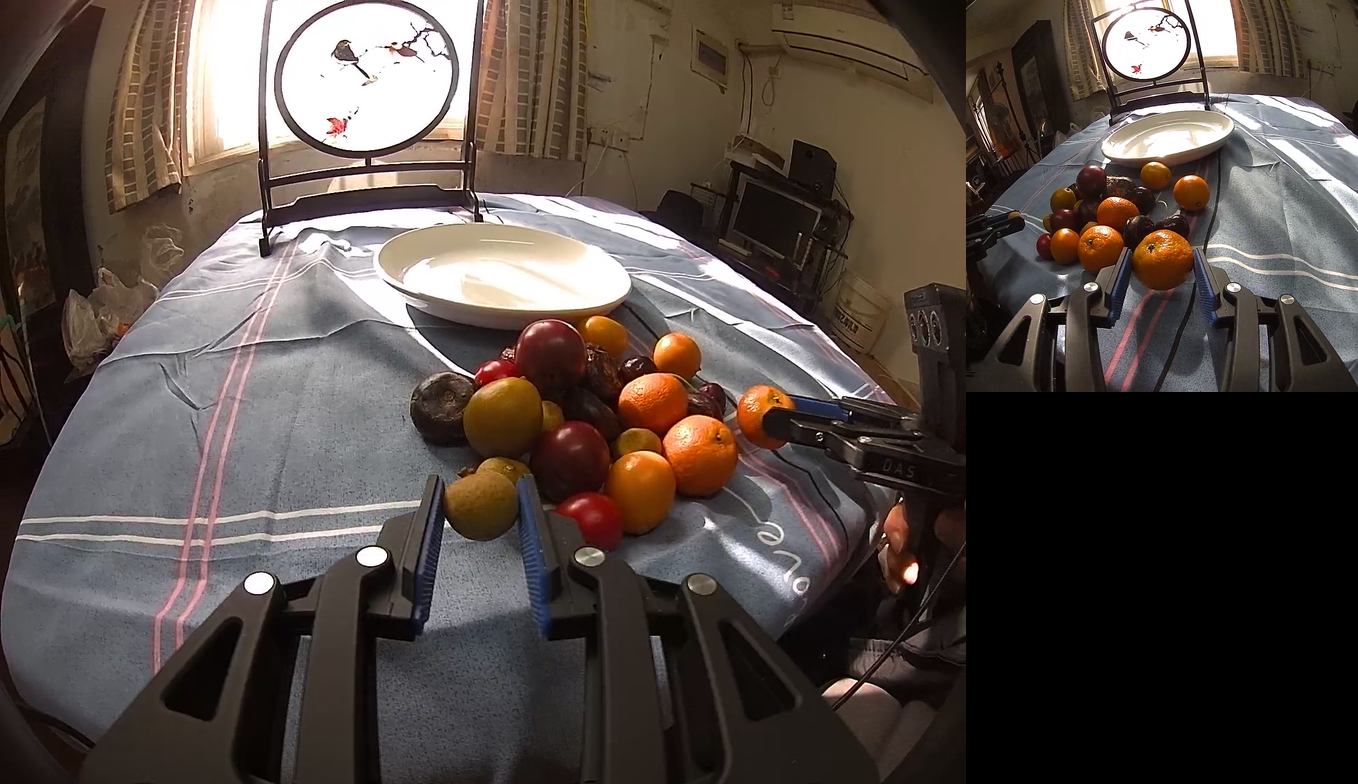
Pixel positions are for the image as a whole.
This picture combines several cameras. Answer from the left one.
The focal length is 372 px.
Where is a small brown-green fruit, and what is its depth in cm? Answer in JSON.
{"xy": [481, 506], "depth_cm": 10.9}
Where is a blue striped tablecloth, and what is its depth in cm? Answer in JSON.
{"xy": [242, 393], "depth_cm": 22.2}
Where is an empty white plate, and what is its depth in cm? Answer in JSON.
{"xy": [502, 282], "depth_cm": 36.9}
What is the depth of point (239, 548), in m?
0.137
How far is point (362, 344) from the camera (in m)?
0.268
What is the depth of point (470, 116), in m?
0.493
